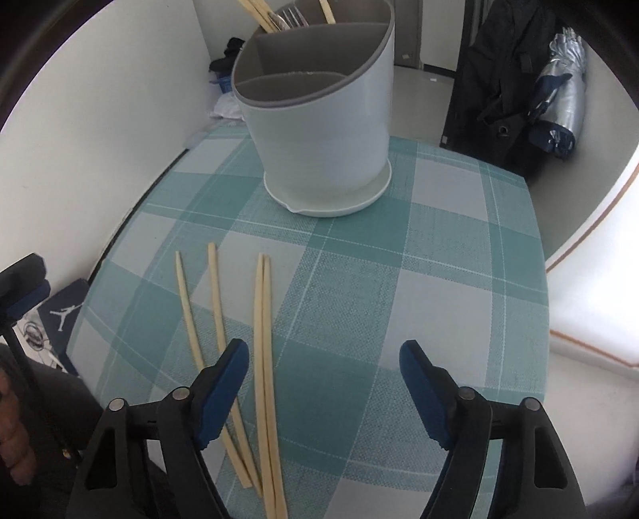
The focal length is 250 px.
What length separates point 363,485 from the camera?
107mm

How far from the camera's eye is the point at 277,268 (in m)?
0.182

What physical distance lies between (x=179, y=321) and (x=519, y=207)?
33.6 centimetres

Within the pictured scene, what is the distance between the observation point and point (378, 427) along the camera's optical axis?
0.125m

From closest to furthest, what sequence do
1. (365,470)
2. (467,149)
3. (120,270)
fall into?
(365,470) → (120,270) → (467,149)

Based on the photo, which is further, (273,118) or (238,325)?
(238,325)

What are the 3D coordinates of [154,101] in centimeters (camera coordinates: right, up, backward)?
(-73.1, 75.0, -64.7)

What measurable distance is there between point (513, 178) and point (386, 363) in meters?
0.263

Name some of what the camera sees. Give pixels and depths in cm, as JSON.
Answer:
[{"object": "white divided utensil holder", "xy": [319, 131], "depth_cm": 12.7}, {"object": "teal checked tablecloth", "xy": [439, 248], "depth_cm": 17.9}]

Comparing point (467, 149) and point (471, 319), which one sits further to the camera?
point (467, 149)

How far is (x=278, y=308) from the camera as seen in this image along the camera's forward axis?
6.58 inches

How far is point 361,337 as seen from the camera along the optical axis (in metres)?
0.153

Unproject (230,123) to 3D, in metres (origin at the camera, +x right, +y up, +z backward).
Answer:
(-0.438, 0.702, -0.899)

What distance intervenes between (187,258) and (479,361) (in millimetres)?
244

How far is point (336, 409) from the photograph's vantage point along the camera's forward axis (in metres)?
0.133

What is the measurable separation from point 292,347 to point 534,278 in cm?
20.5

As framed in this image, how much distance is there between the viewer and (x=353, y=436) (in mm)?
123

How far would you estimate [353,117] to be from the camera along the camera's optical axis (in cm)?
12.2
